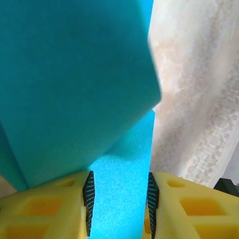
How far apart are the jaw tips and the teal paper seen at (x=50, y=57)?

58 mm.

